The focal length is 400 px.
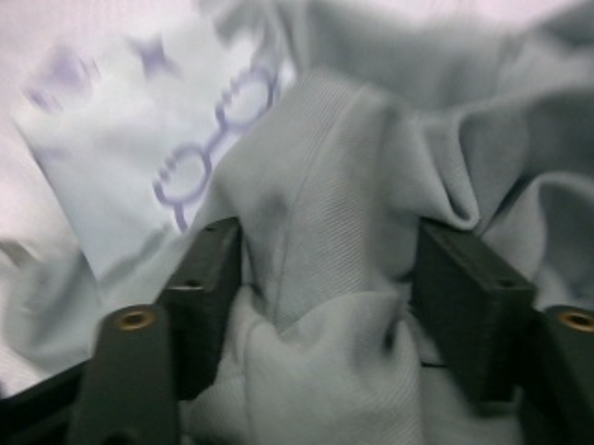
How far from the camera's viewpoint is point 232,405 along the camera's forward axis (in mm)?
73

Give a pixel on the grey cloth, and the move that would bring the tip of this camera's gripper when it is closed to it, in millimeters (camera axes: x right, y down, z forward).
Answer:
(320, 279), offset (-3, 3, -32)

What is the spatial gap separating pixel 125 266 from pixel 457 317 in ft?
0.281

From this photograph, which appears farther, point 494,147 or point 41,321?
point 41,321

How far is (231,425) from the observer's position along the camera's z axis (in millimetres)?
73

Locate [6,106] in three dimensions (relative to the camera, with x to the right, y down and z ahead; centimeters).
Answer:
(-13.8, -5.5, 18.9)

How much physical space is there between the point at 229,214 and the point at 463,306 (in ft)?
0.186

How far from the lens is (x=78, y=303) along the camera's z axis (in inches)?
4.49

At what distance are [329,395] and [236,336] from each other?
0.073ft

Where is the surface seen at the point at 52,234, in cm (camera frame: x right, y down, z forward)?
(-9.6, 0.5, 15.6)

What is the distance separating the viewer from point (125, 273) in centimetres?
11.1

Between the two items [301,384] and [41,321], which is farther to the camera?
[41,321]

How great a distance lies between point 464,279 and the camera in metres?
0.074

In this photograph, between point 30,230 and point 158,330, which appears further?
point 30,230

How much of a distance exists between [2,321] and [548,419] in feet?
0.520

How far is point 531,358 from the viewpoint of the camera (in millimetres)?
67

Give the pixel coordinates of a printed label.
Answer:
(182, 156)

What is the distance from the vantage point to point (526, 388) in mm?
68

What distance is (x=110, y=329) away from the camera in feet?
0.210
